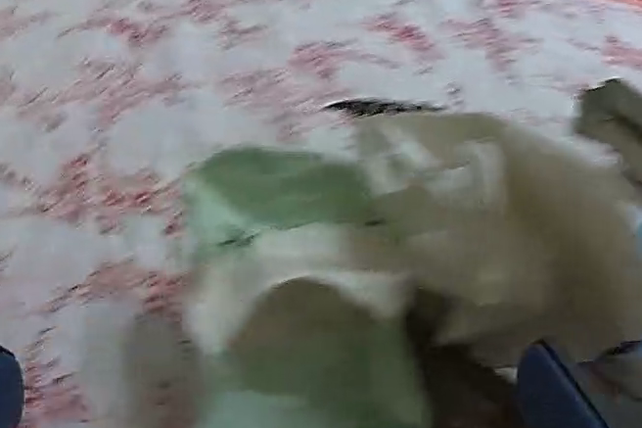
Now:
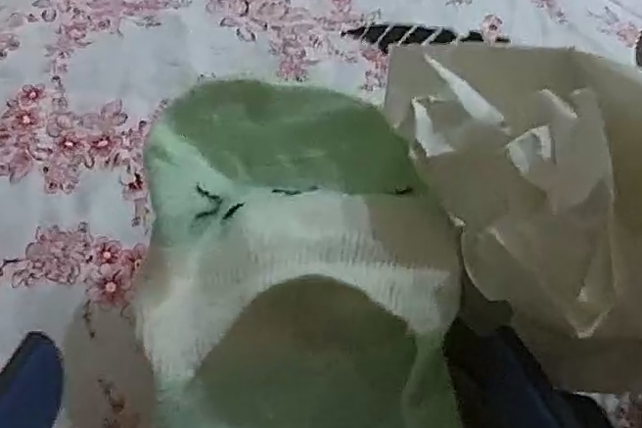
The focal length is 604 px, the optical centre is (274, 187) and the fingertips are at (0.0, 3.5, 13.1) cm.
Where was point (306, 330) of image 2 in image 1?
[301, 320]
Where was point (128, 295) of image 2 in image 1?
[172, 307]
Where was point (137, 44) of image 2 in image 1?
[163, 119]
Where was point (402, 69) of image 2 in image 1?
[371, 133]
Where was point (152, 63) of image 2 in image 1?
[177, 134]
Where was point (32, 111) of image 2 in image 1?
[83, 173]
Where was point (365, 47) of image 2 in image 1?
[347, 116]
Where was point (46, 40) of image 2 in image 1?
[88, 117]
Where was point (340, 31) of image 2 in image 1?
[326, 104]
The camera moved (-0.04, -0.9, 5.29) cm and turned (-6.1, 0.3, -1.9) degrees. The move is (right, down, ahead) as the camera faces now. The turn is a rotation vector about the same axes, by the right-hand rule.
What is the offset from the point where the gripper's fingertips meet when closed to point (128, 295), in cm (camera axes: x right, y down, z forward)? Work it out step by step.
Same point in image 1: (172, 307)
Lens distortion: small
Without the rotation = (172, 307) rotated by (6.1, -0.3, 1.9) degrees = (167, 238)
Shift in y = 238 - 295 = -57 px
Pixels from centre = 238 - 187 = 51 px
Depth = (focal length * move down - pixels from centre * move ahead) / shift = (604 * (-0.9) - 51 * 5.29) / (-57) = (-543.6 - 269.79) / (-57) = -813.39 / (-57) = 14.3 cm
Right of the camera = (x - centre x) * depth / focal length = (128 - 274) * 14.3 / 604 = -3.5 cm
Down from the camera = (y - centre y) * depth / focal length = (295 - 187) * 14.3 / 604 = 2.6 cm
From the fingertips = (right, down, depth) - fingertips = (-3.5, 2.6, 14.3) - (0.0, 3.5, 13.1) = (-3.5, -0.9, 1.2) cm
Between the fingers? maybe
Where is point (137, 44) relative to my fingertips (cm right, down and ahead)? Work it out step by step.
Same point in image 1: (163, 119)
Lens distortion: too large to triangulate
Estimated depth: about 21.2 cm
Right of the camera: about -5.0 cm
Down from the camera: about -5.2 cm
From the fingertips = (right, down, depth) - fingertips = (-5.0, -5.2, 21.2) - (0.0, 3.5, 13.1) = (-5.0, -8.7, 8.1) cm
Between the fingers? no
